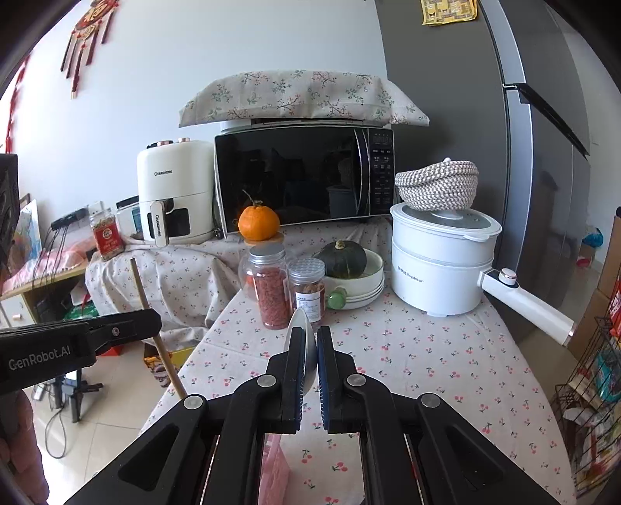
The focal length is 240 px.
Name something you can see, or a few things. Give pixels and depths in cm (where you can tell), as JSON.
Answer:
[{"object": "white spoon", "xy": [311, 353]}, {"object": "basket", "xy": [274, 474]}, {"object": "chopstick", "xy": [155, 334], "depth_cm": 12.8}]

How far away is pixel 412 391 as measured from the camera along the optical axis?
0.924ft

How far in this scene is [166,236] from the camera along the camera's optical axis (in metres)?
0.51

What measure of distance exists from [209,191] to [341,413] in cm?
66.1

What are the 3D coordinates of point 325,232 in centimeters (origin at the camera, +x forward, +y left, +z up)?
(63.9, -3.5, 10.9)

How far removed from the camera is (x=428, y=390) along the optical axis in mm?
278

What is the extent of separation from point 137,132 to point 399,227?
37.41 inches

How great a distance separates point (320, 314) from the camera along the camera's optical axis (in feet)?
1.31

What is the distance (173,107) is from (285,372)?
3.172ft

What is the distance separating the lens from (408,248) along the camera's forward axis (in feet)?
1.31

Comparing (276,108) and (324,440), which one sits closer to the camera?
(324,440)

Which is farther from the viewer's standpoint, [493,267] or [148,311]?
[493,267]

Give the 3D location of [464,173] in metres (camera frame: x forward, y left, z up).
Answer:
(0.331, -0.266, 0.174)

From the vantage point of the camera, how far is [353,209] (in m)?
0.60

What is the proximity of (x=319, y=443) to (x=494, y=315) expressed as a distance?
420 millimetres

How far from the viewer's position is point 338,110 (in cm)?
45.5

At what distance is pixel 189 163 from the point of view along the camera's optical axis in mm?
513

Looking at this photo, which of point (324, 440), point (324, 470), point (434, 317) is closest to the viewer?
point (324, 470)
